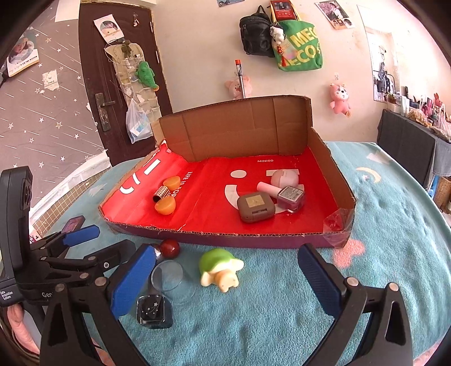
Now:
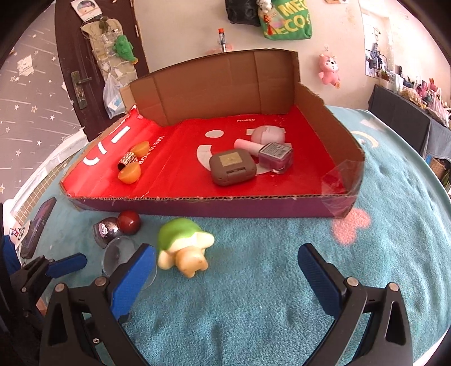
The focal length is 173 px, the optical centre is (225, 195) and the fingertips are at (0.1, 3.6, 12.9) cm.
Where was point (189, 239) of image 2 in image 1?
[226, 263]
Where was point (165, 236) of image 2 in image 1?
[208, 261]
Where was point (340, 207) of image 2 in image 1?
[338, 240]
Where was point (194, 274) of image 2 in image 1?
[227, 290]
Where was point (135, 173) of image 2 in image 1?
[171, 206]
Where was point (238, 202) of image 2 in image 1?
[263, 238]
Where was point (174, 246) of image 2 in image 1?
[215, 269]
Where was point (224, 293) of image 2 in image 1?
[250, 304]
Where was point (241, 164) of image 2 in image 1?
[263, 206]
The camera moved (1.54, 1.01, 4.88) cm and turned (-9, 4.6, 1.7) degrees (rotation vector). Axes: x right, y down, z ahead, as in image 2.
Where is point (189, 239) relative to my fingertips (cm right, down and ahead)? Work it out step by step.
Match in image 1: (226, 263)
Lens distortion: too large to triangulate
Depth ≈ 11.8 cm
Right of the camera ≈ -2.6 cm
Down from the camera ≈ 3.1 cm
From the fingertips = (right, down, depth) - fingertips = (-2.6, 3.1, 11.8) - (0.1, 3.6, 12.9) = (-2.7, -0.5, -1.1) cm
Between the fingers? maybe
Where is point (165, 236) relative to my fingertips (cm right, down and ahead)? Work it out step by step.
Match in image 1: (208, 261)
Lens distortion: too large to triangulate
Depth ≈ 12.0 cm
Right of the camera ≈ -4.5 cm
Down from the camera ≈ 3.0 cm
From the fingertips = (right, down, depth) - fingertips = (-4.5, 3.0, 12.0) - (0.1, 3.6, 12.9) = (-4.6, -0.6, -0.9) cm
Between the fingers? maybe
